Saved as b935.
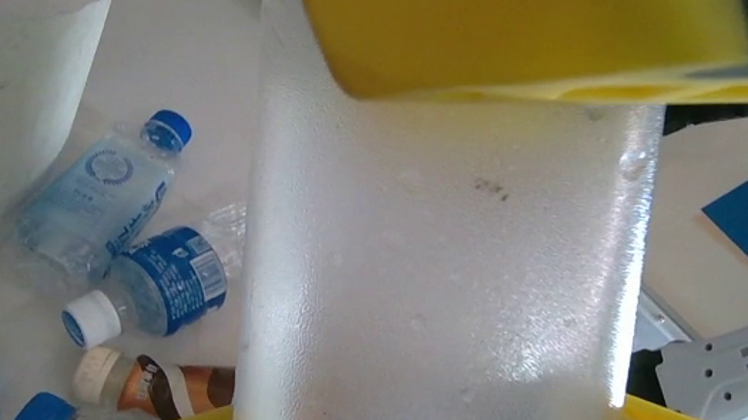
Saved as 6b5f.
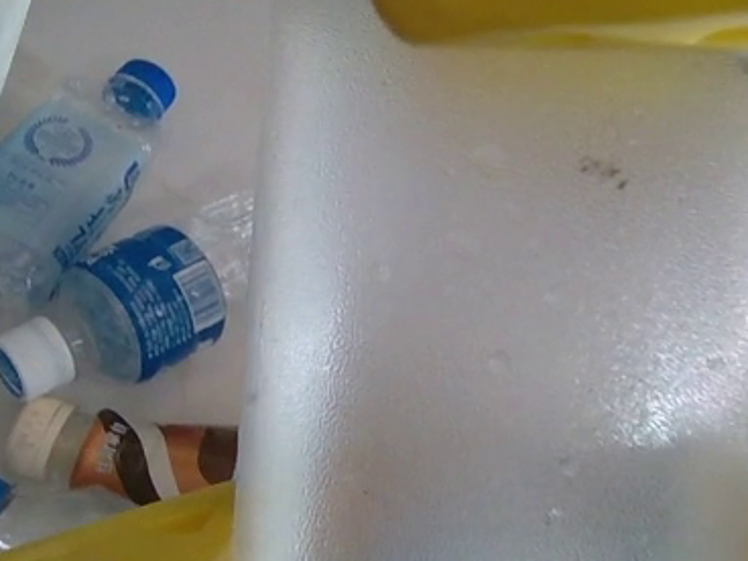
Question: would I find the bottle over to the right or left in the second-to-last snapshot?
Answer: left

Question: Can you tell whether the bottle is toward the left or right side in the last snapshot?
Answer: left

